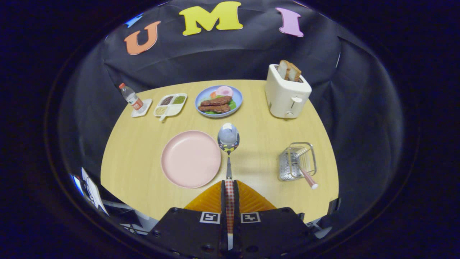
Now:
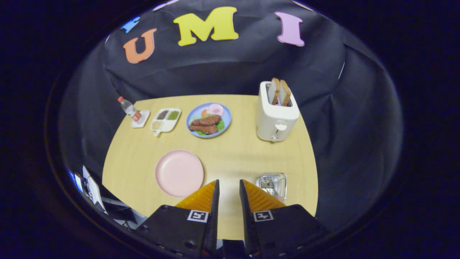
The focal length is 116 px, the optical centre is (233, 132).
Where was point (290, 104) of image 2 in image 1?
[301, 81]
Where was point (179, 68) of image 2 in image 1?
[184, 55]
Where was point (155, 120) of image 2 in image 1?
[159, 106]
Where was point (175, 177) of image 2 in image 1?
[186, 161]
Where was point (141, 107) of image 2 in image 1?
[142, 96]
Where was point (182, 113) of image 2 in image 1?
[188, 98]
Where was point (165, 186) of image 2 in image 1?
[173, 175]
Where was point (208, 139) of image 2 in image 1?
[221, 119]
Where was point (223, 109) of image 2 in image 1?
[232, 90]
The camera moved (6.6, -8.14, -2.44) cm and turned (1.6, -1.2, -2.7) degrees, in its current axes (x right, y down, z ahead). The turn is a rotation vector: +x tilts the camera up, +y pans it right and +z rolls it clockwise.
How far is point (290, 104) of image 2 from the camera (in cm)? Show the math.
Same point in image 1: (301, 81)
Lens distortion: too large to triangulate
Depth ≈ 36.7 cm
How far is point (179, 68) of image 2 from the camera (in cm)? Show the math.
Same point in image 1: (184, 55)
Lens distortion: too large to triangulate
Depth ≈ 55.0 cm
